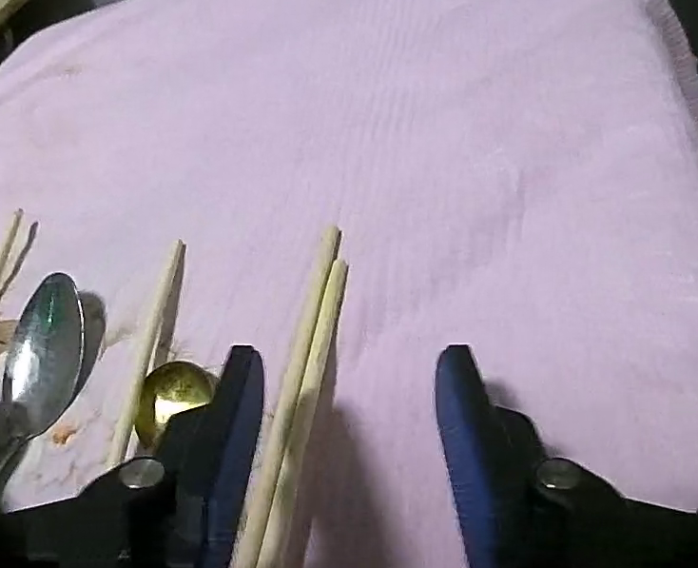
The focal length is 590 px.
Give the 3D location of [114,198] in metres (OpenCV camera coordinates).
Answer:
(-0.096, -0.034, 0.225)

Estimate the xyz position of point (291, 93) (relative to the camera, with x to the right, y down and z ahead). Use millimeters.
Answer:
(-24, -77, 229)

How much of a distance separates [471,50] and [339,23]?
71 mm

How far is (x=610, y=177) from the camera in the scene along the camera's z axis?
0.162m

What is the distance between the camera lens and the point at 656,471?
11.3 cm

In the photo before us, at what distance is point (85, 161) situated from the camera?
0.249 m

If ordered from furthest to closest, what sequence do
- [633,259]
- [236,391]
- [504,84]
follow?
[504,84] > [633,259] > [236,391]

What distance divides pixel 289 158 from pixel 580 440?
0.139m

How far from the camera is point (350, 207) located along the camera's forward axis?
185 millimetres

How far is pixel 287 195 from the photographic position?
197 mm

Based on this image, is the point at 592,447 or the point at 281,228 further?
the point at 281,228

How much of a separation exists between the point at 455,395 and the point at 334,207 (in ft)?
0.321

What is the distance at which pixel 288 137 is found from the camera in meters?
0.214

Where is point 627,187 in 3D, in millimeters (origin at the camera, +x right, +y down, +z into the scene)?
(83, -27, 159)

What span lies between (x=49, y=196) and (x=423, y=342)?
189 millimetres

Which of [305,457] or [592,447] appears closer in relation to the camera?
[592,447]

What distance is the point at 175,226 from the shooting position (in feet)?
0.669

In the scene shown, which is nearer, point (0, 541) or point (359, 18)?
point (0, 541)

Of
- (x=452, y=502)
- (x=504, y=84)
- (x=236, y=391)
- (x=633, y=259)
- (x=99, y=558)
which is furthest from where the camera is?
(x=504, y=84)

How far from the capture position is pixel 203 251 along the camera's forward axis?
19.3 centimetres

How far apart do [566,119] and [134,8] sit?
0.290m

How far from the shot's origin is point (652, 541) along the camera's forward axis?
0.068 metres

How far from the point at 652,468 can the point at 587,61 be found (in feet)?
0.487
